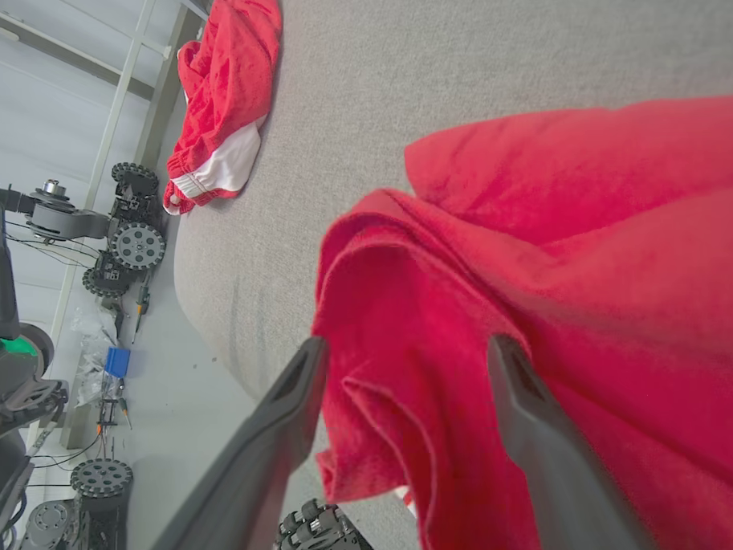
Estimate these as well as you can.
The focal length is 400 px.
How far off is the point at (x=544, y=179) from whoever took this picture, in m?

0.100 metres

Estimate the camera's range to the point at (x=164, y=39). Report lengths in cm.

226.3 centimetres

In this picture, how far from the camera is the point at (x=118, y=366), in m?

1.901 metres

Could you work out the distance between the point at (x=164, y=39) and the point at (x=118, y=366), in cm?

171.1 centimetres

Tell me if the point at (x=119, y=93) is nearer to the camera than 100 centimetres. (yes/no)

no

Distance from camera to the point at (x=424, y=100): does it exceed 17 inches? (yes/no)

no

